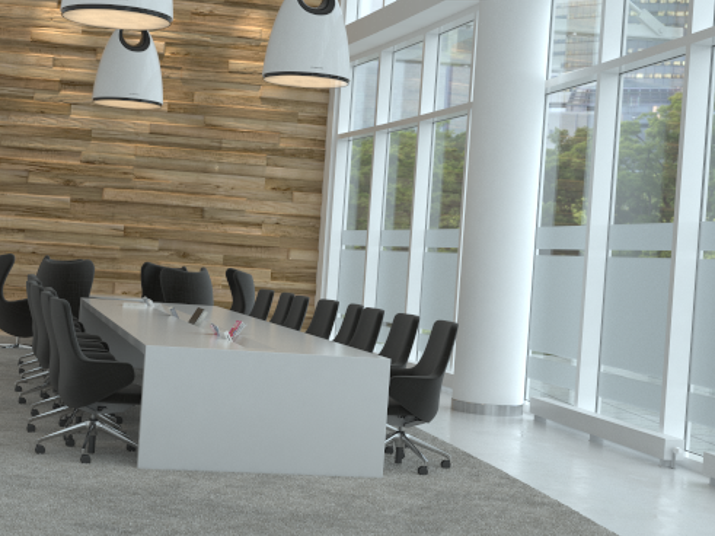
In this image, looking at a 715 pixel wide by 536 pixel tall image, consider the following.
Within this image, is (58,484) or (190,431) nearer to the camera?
(58,484)

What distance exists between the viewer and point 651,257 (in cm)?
1072

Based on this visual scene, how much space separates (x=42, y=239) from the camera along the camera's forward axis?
1833cm

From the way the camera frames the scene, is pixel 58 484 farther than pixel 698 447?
No

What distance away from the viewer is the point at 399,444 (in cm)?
845

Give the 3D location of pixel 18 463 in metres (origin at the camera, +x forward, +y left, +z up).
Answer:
(7.32, 1.96, -1.13)

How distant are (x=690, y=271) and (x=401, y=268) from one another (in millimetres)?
7067

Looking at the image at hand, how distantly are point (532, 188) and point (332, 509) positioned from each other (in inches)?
238

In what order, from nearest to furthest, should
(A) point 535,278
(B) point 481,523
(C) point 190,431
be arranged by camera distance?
(B) point 481,523, (C) point 190,431, (A) point 535,278

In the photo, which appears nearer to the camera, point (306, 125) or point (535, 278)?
point (535, 278)

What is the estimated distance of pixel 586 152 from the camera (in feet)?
39.6

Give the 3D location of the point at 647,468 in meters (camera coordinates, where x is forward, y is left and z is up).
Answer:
(9.41, -2.04, -1.42)

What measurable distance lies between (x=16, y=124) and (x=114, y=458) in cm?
1140

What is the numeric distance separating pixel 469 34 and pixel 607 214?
4351 millimetres

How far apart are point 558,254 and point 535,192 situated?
2.21ft

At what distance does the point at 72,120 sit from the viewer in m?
18.4

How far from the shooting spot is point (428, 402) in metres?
8.26

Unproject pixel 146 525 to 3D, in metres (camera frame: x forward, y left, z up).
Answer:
(6.00, 0.99, -1.21)

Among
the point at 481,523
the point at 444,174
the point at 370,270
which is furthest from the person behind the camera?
the point at 370,270

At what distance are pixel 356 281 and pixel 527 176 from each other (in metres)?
6.51

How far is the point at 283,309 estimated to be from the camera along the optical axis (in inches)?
514

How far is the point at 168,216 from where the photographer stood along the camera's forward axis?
18765mm

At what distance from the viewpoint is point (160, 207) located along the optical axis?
1874 cm
